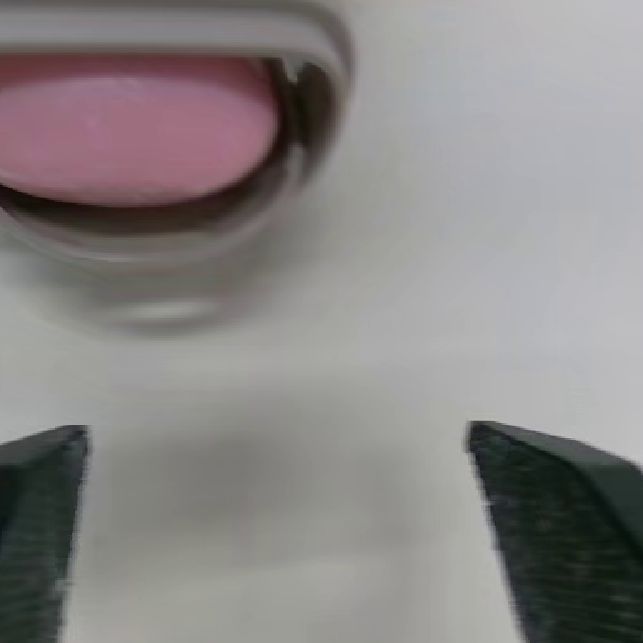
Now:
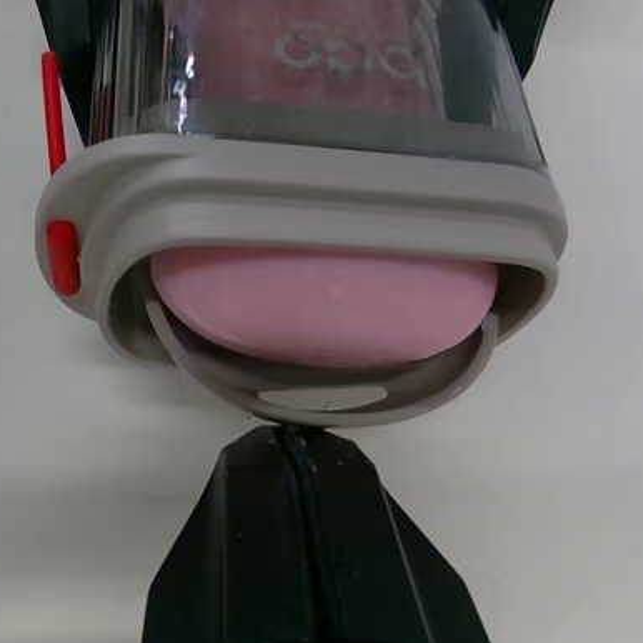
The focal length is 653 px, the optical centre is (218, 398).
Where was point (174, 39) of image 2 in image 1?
out of view
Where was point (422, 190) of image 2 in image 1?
out of view
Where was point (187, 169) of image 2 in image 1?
out of view
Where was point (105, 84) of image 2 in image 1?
out of view
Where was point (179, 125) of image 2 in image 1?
out of view
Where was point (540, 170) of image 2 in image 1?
out of view
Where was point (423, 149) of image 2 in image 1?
out of view
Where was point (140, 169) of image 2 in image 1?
out of view
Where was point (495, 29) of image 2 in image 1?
out of view
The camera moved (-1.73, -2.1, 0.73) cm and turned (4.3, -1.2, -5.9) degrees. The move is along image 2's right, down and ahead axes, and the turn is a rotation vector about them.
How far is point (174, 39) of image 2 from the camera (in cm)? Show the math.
Same point in image 1: out of view, so can't triangulate
Depth ≈ 7.8 cm
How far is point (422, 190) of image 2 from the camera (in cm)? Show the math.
Same point in image 1: out of view, so can't triangulate
Depth ≈ 7.5 cm
